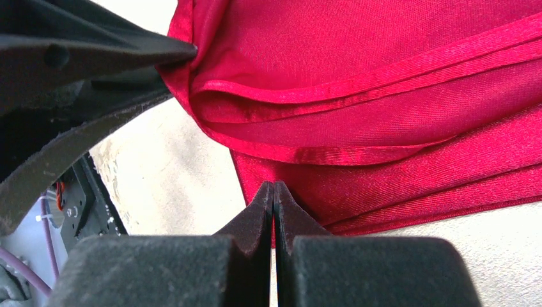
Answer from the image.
Please tell me the depth of pixel (158,232) as seen from the camera.
Options: 479 mm | 236 mm | 1980 mm | 974 mm
236 mm
How far from the camera would you say pixel (47,256) is?
Options: 406 mm | 841 mm
406 mm
Is pixel (160,222) more remote from the camera than pixel (75,70)?
Options: No | Yes
Yes
Please give distance of pixel (528,39) from pixel (160,222).
Options: 248 mm | 121 mm
248 mm
I'm trying to figure out if pixel (528,39) or pixel (368,23) is closer to the camera. Which?
Options: pixel (528,39) | pixel (368,23)
pixel (528,39)
